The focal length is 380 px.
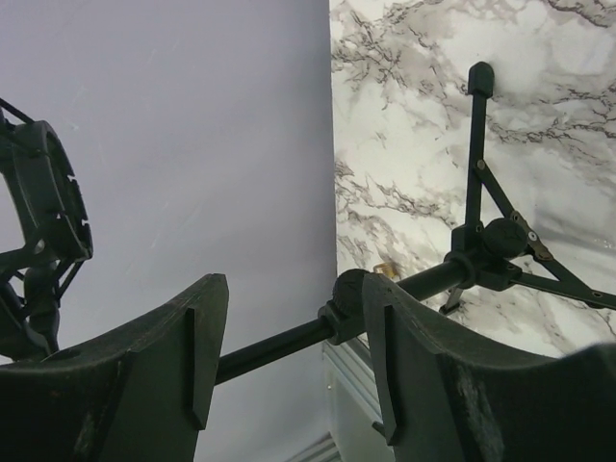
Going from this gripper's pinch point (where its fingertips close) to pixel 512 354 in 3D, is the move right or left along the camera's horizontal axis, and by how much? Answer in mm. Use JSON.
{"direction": "right", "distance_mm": 43}

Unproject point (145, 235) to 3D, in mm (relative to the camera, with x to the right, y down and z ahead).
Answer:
(-182, 3, 416)

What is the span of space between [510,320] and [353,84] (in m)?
0.25

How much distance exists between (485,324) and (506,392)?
28.5 centimetres

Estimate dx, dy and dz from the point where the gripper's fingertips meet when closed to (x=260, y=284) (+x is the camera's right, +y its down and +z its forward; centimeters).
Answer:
(-6.2, 5.0, 36.7)

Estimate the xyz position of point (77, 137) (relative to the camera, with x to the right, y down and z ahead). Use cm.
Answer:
(-21.9, -9.0, 35.1)

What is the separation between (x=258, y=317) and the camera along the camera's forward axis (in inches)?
21.09

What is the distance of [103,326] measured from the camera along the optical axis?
43.2 cm

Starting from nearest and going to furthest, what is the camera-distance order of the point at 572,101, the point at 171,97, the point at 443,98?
1. the point at 572,101
2. the point at 443,98
3. the point at 171,97

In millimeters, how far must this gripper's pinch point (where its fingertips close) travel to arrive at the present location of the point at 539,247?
162

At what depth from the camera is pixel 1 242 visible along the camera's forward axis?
1.161ft

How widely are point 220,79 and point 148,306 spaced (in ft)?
0.90

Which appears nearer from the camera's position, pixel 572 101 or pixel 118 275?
pixel 572 101

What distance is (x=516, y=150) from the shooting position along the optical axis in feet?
0.78

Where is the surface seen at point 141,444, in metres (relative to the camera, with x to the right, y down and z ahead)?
(-0.033, 0.041, 0.073)

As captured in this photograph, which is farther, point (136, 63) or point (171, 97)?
point (171, 97)

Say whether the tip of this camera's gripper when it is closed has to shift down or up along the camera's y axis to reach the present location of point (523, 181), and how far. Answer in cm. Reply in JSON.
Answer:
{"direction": "up", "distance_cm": 5.3}

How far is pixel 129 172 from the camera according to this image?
1.259 ft

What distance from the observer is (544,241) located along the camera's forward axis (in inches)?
9.33

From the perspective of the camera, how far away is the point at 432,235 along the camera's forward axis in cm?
32.8

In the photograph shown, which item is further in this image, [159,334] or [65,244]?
[65,244]

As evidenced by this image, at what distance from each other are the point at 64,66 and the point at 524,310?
423 millimetres

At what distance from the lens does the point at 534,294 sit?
9.97 inches

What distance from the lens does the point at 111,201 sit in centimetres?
38.6

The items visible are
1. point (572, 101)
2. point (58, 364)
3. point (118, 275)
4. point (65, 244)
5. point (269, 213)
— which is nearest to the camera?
point (58, 364)

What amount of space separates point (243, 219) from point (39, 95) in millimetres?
233

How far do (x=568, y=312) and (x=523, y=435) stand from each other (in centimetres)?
23.5
